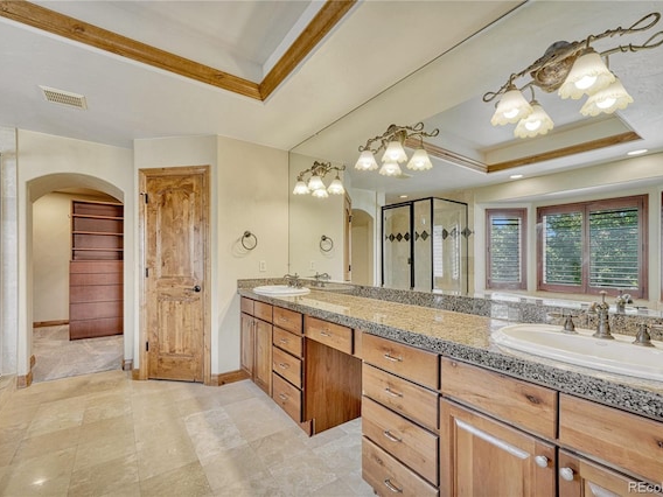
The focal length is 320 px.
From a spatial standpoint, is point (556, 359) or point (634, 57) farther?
point (634, 57)

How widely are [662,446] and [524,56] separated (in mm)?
1695

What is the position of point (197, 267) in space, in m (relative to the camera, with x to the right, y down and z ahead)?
(-1.29, 0.18, 3.03)

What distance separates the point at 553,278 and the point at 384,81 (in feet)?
4.96

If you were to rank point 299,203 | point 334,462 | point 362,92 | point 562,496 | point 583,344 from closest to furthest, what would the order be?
1. point 562,496
2. point 583,344
3. point 334,462
4. point 362,92
5. point 299,203

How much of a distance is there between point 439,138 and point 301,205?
1.61 metres

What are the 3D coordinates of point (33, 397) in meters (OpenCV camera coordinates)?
(-2.52, 1.26, 2.66)

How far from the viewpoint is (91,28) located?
174 cm

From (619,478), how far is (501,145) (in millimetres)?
1507

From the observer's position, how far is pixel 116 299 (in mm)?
4781

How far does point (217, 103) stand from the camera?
7.79 ft

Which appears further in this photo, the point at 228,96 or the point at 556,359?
the point at 228,96

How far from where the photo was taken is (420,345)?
4.25 ft

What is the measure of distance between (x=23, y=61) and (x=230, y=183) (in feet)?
5.04

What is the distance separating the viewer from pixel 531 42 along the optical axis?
1552 mm

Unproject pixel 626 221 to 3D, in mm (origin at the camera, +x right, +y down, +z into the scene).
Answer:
(1234, -115, 1325)

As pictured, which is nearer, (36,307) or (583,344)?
(583,344)

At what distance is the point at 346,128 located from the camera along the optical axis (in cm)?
265

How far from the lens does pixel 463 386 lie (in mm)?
1139

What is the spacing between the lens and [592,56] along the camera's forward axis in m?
1.19

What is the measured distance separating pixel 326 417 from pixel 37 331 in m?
5.18

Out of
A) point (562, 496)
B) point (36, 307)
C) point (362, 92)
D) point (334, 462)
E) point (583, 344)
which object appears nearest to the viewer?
point (562, 496)

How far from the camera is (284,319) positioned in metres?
2.27
